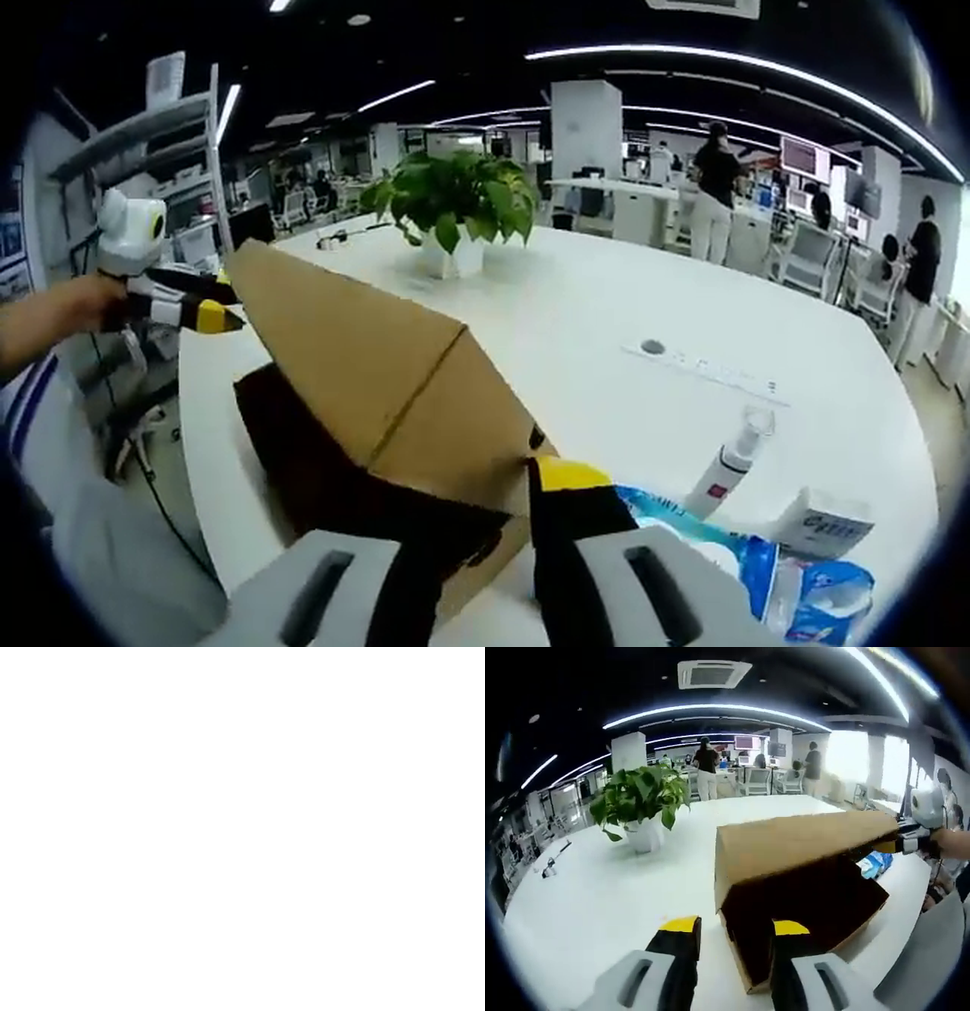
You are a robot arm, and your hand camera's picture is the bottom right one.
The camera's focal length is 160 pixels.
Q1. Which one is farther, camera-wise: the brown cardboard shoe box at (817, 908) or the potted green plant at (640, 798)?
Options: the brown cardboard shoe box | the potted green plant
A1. the potted green plant

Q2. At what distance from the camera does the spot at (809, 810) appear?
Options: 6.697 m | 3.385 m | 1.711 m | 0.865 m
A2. 0.865 m

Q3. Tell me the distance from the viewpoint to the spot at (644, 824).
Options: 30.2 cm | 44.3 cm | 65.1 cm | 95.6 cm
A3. 44.3 cm

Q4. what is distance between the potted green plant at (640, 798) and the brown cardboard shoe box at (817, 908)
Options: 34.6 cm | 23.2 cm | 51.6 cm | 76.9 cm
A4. 51.6 cm

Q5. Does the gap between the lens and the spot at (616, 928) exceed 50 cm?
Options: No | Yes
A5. No

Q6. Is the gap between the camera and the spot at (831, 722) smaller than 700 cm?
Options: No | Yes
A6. Yes

